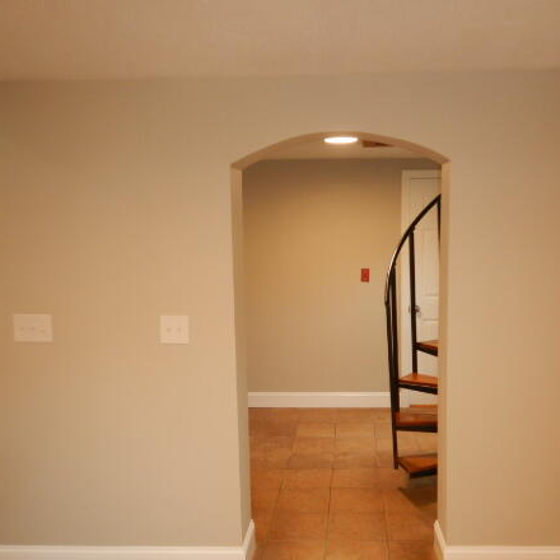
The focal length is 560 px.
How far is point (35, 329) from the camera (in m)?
2.479
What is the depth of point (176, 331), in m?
2.464
